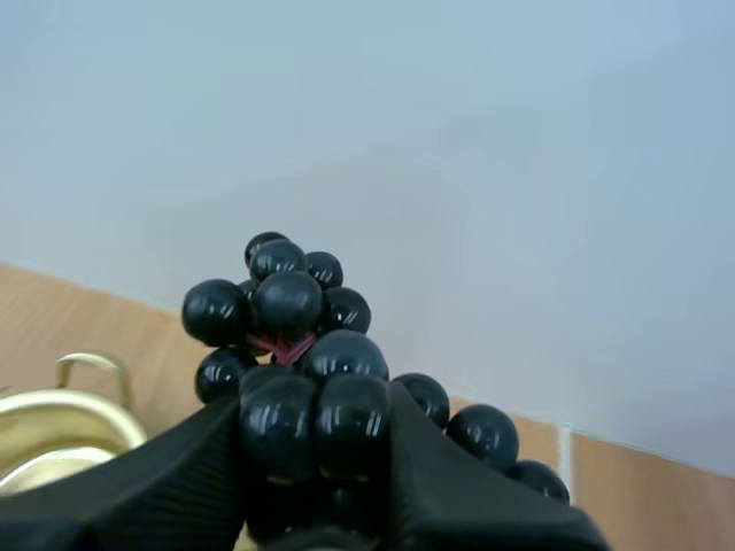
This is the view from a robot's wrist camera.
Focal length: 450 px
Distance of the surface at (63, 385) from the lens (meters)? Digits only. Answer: 0.386
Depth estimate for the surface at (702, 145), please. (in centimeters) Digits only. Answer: 20.0
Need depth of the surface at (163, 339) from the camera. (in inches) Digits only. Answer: 17.3
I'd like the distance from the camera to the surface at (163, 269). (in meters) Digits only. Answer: 0.417
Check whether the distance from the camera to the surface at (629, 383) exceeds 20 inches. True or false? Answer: false
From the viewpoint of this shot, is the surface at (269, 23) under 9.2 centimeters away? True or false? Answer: false
